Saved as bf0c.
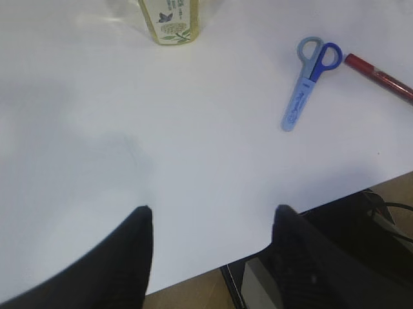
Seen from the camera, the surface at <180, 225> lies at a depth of 37.2 cm.
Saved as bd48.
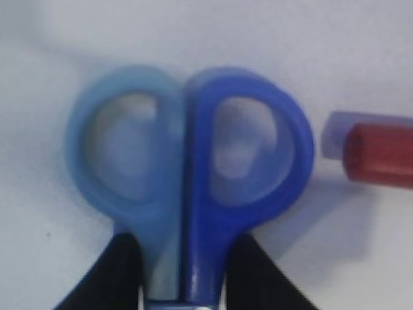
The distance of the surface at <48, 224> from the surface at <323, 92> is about 7.0 cm.
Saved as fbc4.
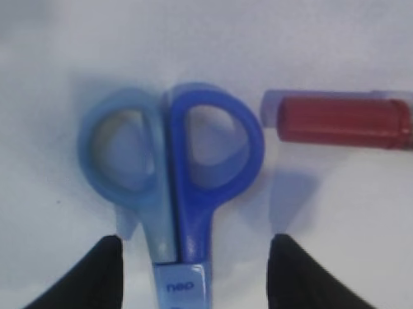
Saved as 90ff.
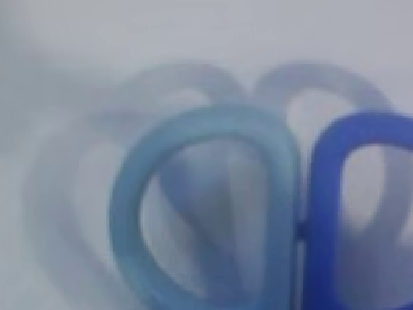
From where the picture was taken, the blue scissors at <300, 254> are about 11.5 cm away.
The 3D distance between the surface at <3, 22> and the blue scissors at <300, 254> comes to 5.6 cm.
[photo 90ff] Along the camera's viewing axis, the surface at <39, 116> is 12.1 cm out.
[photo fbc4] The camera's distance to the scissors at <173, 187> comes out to 12.0 cm.
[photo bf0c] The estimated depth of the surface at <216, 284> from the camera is 110.1 cm.
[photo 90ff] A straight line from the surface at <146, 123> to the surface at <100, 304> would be 3.1 cm long.
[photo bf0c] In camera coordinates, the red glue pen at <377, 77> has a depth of 38.4 cm.
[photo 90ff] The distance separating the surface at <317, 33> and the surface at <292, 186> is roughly 2.4 cm.
